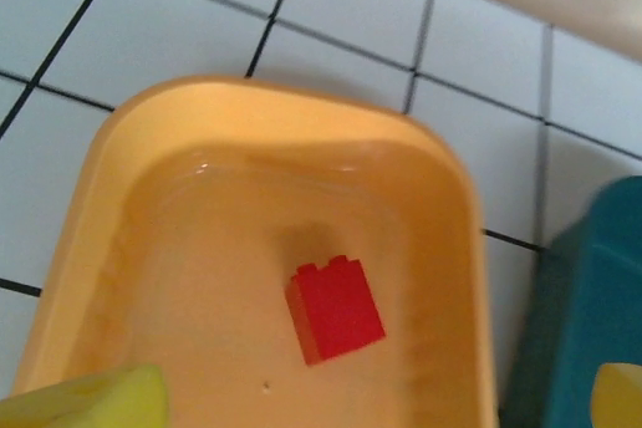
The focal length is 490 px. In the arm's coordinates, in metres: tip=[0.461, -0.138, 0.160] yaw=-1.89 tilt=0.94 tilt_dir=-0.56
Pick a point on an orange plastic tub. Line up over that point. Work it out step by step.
Orange plastic tub: pixel (222, 183)
Where the gripper would land: (272, 417)
Offset right in the picture ~ -0.037 m
Offset up in the picture ~ 0.111 m
Picture right, in the arm's axes = (cos(yaw), sin(yaw)) = (cos(-1.89), sin(-1.89)) = (-0.314, -0.949)
Picture up, in the arm's axes = (-sin(yaw), cos(yaw)) = (0.949, -0.314)
Move = offset right * picture right + offset up * picture up = -0.037 * (-0.314, -0.949) + 0.111 * (0.949, -0.314) = (0.117, 0.000) m
New position = tip + move = (0.461, -0.138) + (0.117, 0.000) = (0.578, -0.138) m
Length of the move = sqrt(0.117**2 + 0.000**2) = 0.117 m
Lined up already (within 0.02 m)? 0.117 >= 0.02, so no
